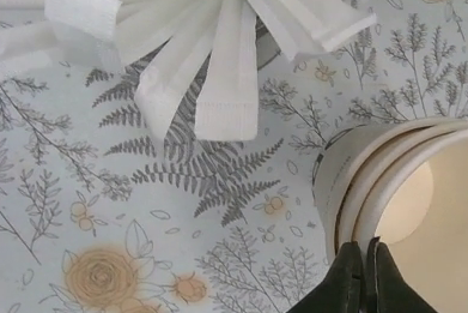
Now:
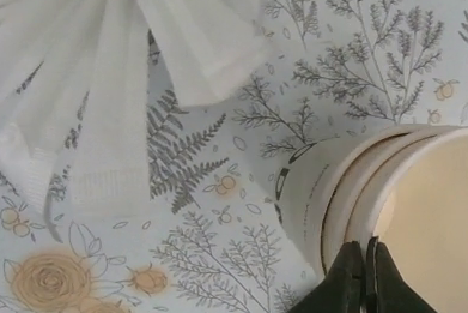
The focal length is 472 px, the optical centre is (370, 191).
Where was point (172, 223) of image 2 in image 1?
[220, 235]
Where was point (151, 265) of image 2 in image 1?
[194, 274]
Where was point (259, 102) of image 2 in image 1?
[314, 132]
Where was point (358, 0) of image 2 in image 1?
[413, 51]
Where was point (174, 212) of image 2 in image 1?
[223, 225]
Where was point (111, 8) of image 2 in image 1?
[226, 8]
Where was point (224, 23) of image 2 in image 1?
[330, 5]
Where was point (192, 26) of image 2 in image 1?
[301, 10]
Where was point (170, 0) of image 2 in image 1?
out of view
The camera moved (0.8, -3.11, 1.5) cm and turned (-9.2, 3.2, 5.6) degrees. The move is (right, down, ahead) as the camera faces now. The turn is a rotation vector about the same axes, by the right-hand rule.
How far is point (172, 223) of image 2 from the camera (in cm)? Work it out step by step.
Match in image 1: (220, 235)
Lens distortion: small
Without the rotation = (220, 235) rotated by (9.2, -3.2, -5.6) degrees = (193, 175)
Disparity in y = 175 - 223 = -48 px
Pixels from centre = 175 - 191 = -16 px
Depth = (focal length · move down - pixels from centre · move ahead) / disparity = (472 · (-3.11) - (-16) · 1.5) / (-48) = (-1467.92 - (-24)) / (-48) = -1443.92 / (-48) = 30.1 cm
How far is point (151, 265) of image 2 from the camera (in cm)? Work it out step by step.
Match in image 1: (194, 274)
Lens distortion: small
Without the rotation = (194, 274) rotated by (9.2, -3.2, -5.6) degrees = (172, 216)
Disparity in y = 216 - 265 = -49 px
Pixels from centre = 216 - 191 = 25 px
Depth = (focal length · move down - pixels from centre · move ahead) / disparity = (472 · (-3.11) - 25 · 1.5) / (-49) = (-1467.92 - 37.5) / (-49) = -1505.42 / (-49) = 30.7 cm
